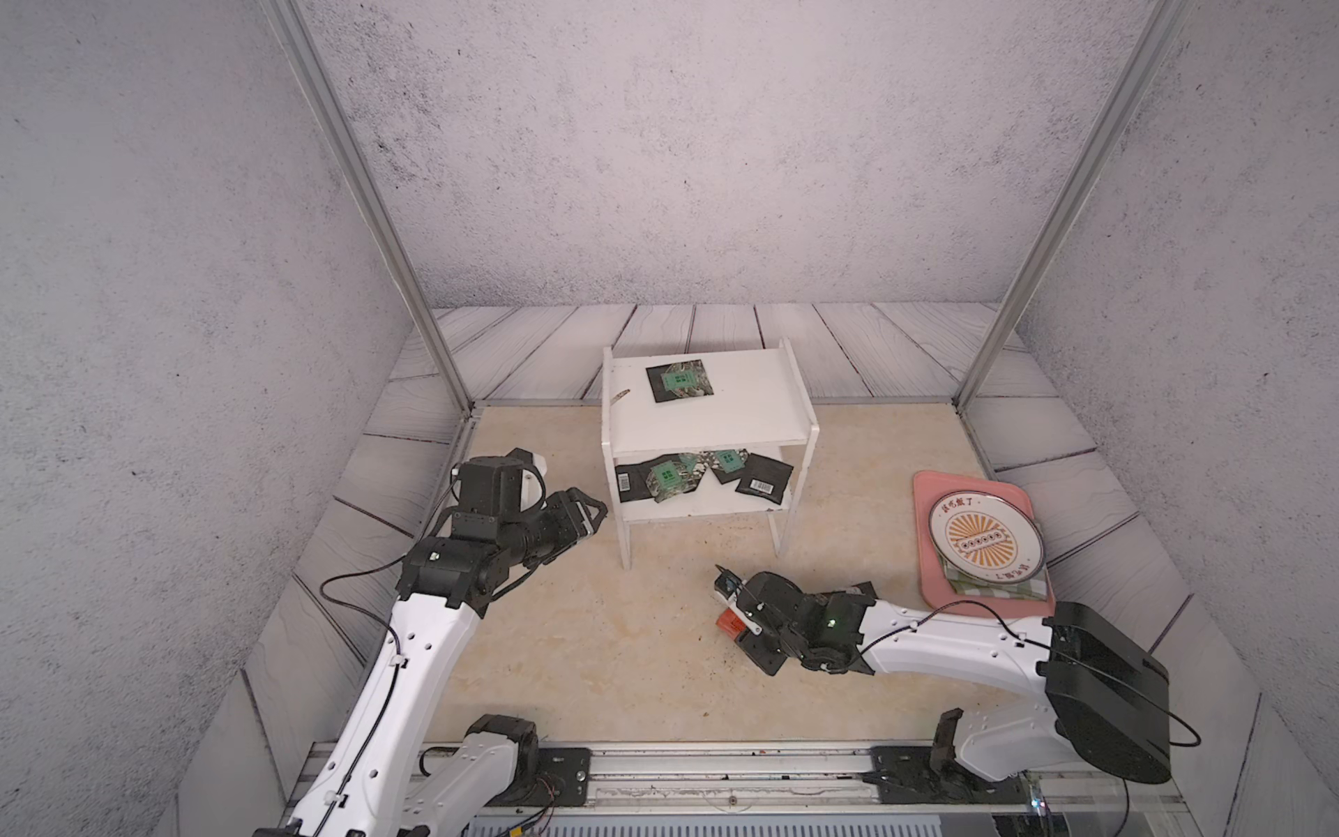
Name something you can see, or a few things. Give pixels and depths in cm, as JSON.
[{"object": "green tea bag top shelf", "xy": [683, 379], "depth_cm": 80.0}, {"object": "metal base rail", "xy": [638, 790], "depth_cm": 73.9}, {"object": "black barcode tea bag", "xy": [630, 480], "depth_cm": 89.1}, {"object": "black barcode tea bag", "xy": [760, 477], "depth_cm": 88.3}, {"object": "small green tea bag", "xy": [728, 465], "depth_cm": 91.0}, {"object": "green crumpled tea bag", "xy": [680, 475], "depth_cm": 88.7}]
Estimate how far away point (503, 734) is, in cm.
64.4
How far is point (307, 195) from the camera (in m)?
0.77
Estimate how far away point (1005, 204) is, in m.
0.93
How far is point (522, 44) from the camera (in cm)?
75.6
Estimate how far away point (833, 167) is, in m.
0.89
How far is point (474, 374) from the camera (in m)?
1.22
